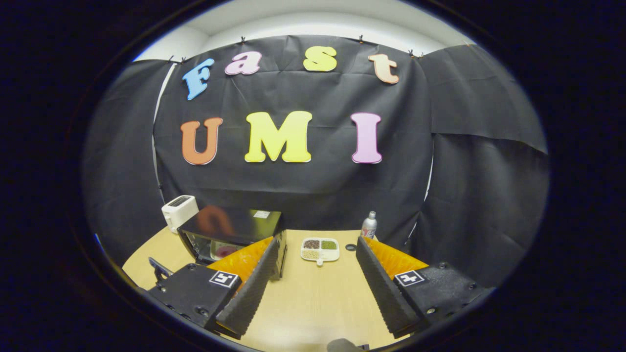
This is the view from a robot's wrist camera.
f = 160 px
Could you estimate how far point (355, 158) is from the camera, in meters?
Around 0.731 m.
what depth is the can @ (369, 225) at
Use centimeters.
That's 54.8 cm.
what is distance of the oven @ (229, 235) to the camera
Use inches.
The depth is 14.3 in.
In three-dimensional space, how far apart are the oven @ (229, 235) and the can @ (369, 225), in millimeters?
They're about 484 mm apart.
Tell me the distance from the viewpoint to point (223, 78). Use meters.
Approximately 0.591 m.
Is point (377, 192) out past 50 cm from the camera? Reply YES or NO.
YES
